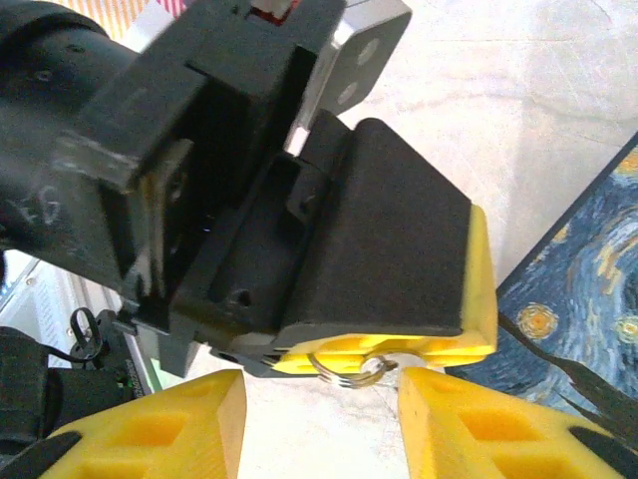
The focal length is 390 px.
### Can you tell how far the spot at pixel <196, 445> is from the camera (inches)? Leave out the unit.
2.4

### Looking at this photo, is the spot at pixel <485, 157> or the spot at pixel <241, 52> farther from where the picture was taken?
spot at pixel <485, 157>

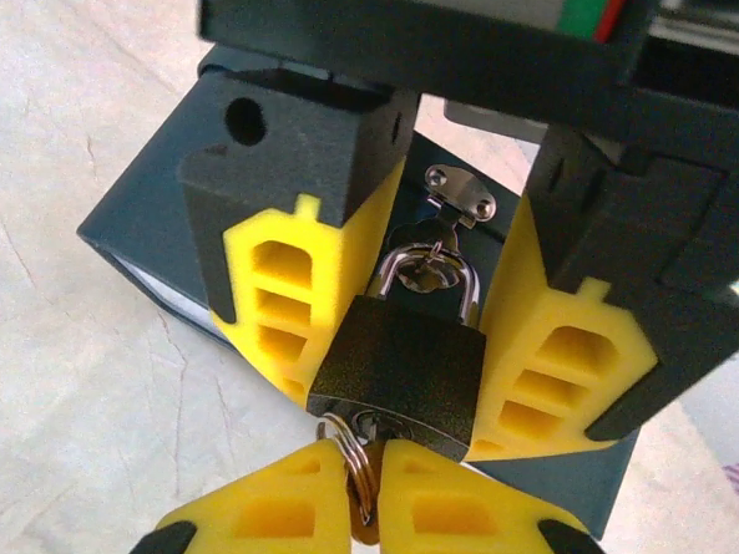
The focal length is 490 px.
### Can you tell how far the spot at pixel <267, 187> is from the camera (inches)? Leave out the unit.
2.7

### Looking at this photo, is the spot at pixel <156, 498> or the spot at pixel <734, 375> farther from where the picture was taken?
spot at pixel <734, 375>

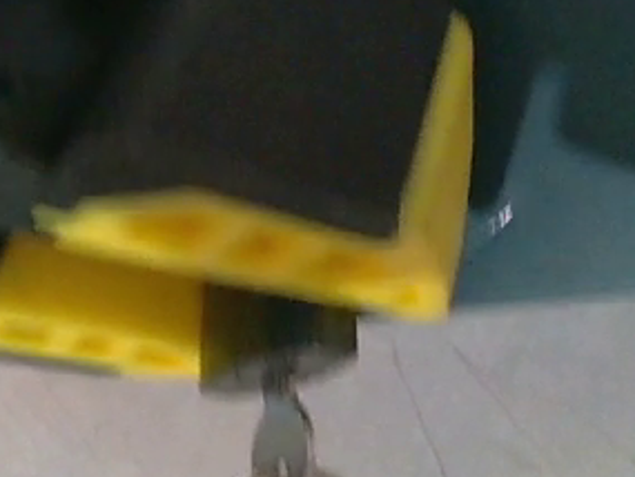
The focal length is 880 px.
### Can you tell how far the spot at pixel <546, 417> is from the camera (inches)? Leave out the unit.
9.8

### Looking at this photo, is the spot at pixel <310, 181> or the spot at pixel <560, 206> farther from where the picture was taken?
spot at pixel <560, 206>

